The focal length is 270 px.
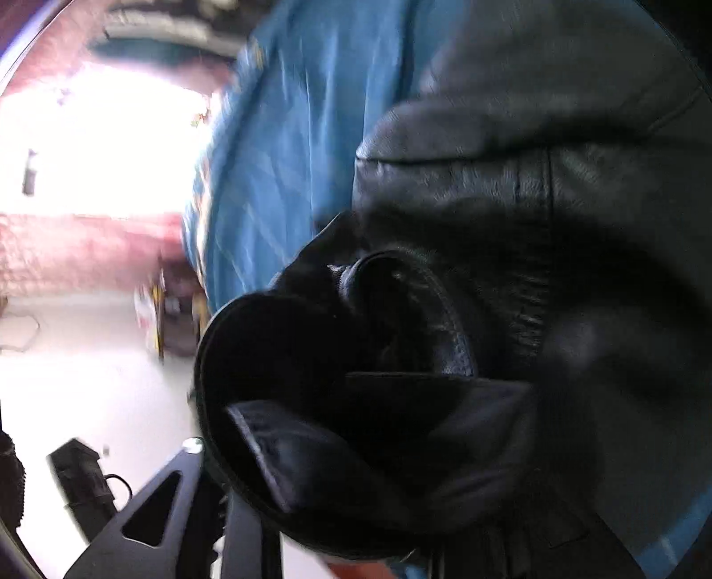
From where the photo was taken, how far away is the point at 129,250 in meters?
1.489

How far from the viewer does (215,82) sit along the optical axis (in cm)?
99.0

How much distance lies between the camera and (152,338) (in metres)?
1.446

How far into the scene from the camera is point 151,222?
1.492 m

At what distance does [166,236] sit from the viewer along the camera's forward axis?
63.49 inches

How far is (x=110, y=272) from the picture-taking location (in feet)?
4.791

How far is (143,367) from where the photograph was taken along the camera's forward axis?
133.1 cm

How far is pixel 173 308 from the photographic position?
1.560m
